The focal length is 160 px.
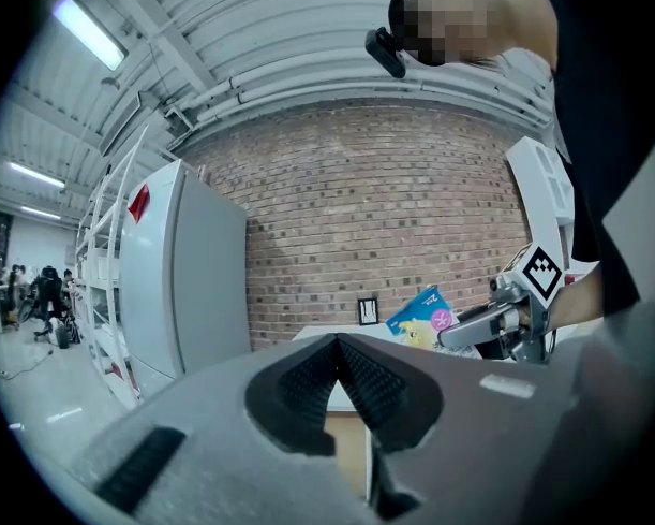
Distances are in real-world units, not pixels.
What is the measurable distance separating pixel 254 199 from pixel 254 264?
46.6 centimetres

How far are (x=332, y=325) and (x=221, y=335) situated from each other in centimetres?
59.9

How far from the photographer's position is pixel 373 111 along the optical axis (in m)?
0.973

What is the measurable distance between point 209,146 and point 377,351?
2.015 metres

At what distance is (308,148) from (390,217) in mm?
773

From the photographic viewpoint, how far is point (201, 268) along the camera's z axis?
23.95 inches

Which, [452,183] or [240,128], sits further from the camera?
[240,128]

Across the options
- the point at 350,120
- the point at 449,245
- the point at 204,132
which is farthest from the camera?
the point at 204,132

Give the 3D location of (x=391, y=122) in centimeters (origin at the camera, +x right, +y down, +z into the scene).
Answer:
(49.2, -107.8, 94.6)

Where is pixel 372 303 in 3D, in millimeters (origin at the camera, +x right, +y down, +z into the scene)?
(254, 233, 882)

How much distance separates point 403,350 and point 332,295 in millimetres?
867

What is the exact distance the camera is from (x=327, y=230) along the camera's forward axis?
96.1cm

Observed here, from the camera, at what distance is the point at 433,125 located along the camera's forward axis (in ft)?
2.949

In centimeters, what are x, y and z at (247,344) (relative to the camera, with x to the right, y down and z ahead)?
(-49.3, 50.2, 88.1)

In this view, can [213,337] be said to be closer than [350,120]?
Yes

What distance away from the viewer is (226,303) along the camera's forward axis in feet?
2.484

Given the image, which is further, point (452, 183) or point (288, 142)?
point (288, 142)

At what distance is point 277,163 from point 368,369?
1.304 m

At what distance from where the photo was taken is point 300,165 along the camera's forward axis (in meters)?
1.015

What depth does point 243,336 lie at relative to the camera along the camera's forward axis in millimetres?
860

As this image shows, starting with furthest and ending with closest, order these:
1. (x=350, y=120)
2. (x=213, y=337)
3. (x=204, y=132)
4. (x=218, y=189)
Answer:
(x=204, y=132) → (x=218, y=189) → (x=350, y=120) → (x=213, y=337)

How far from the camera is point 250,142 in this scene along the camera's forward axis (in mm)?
1100

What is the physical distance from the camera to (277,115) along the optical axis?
109.0 centimetres
